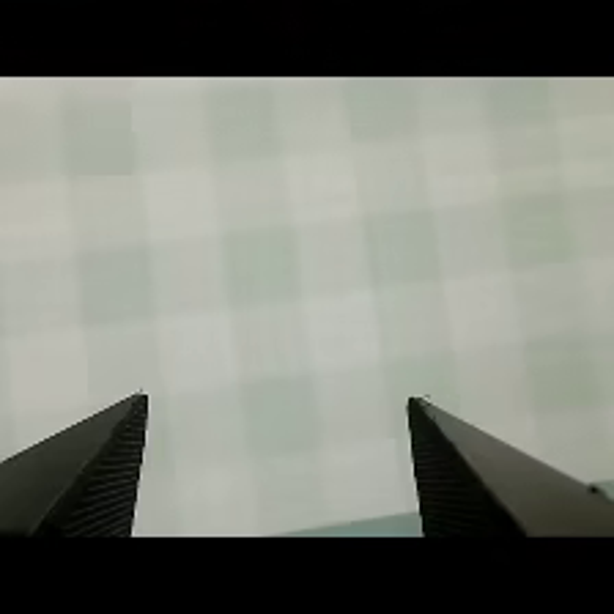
camera distance difference the spot at (363, 467) vs the spot at (420, 461) = 9.1 in
the spot at (289, 426) distance from viewpoint = 13.6 in
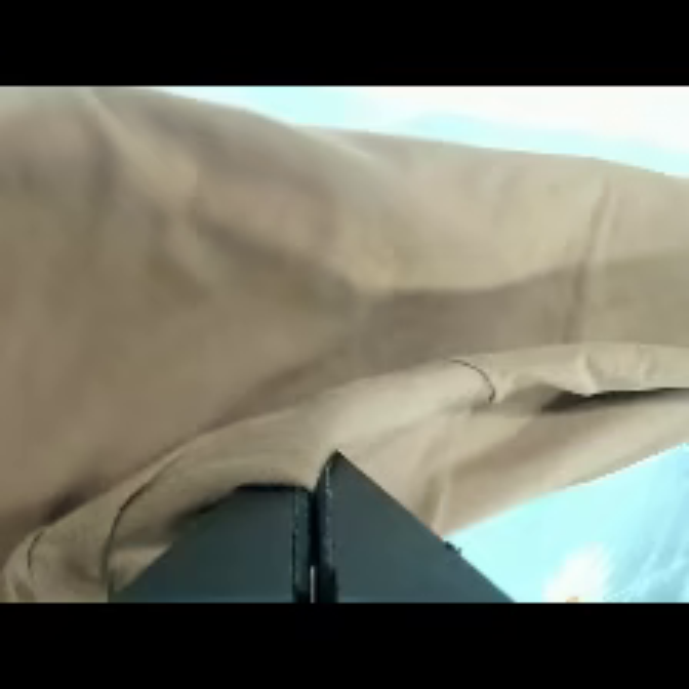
camera distance difference the spot at (687, 509) vs the spot at (447, 109) = 11.2 in
the spot at (669, 133) distance from viewpoint = 14.5 in
